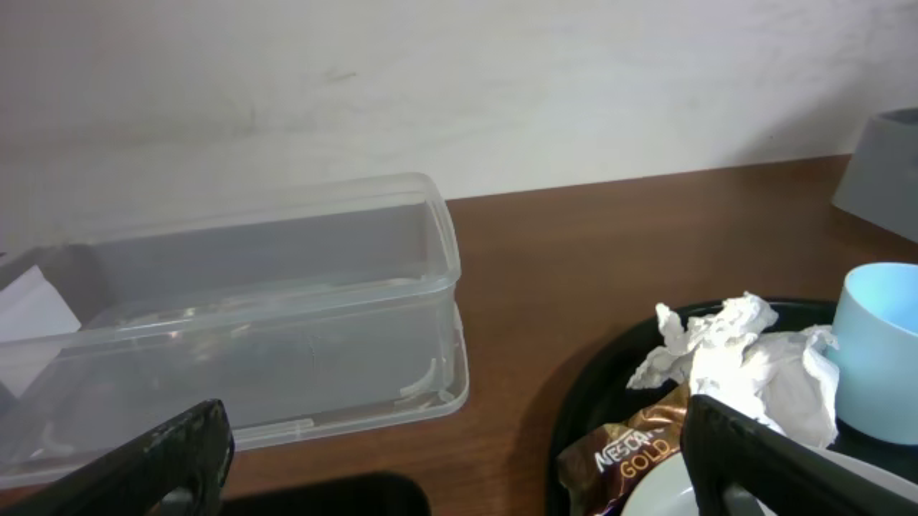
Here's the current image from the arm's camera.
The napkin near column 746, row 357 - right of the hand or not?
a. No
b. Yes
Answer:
b
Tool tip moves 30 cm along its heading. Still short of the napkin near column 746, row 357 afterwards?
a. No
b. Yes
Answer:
a
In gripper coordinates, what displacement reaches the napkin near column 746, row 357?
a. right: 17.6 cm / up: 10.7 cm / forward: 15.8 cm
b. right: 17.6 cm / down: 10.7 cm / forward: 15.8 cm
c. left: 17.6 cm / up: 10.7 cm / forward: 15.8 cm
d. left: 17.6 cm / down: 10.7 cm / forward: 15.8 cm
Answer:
b
